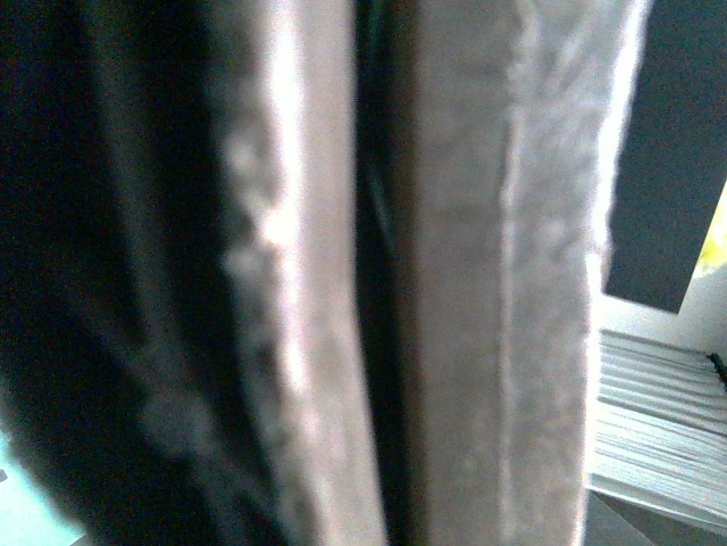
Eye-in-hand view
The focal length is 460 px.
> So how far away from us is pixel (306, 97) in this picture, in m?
approximately 0.058 m
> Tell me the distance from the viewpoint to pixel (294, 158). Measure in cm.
approximately 6.0 cm
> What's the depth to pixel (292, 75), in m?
approximately 0.057 m
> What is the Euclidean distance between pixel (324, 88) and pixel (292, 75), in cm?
approximately 0.4 cm
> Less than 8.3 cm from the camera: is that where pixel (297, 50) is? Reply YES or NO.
YES
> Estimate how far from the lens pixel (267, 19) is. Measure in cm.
approximately 5.5 cm
